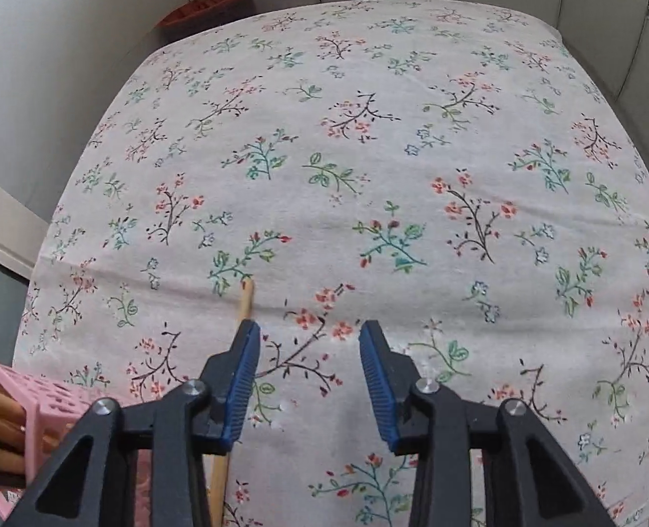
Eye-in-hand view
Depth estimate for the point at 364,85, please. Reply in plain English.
The range from the camera to the point at 364,85 is 21.4 cm.
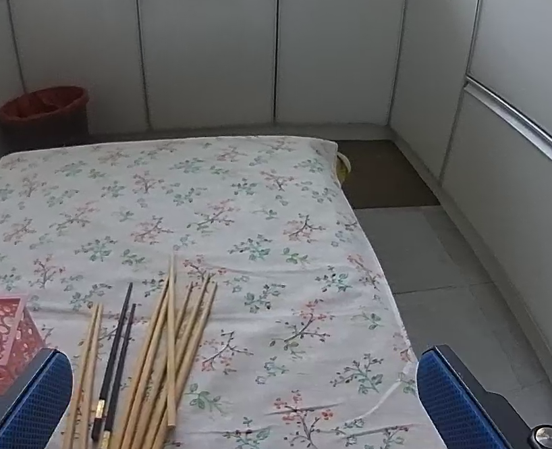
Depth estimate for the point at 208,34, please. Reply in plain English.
The range from the camera to the point at 208,34 is 110.0 cm.
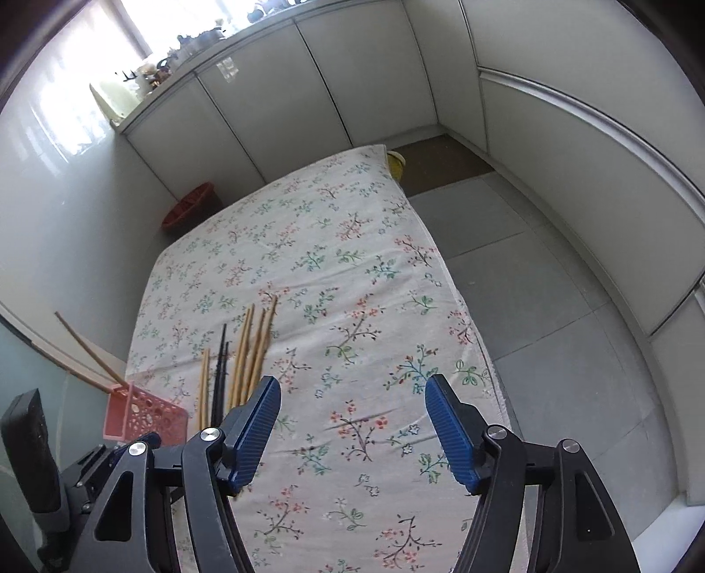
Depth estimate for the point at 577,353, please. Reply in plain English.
The range from the camera to the point at 577,353 is 43.8 cm.
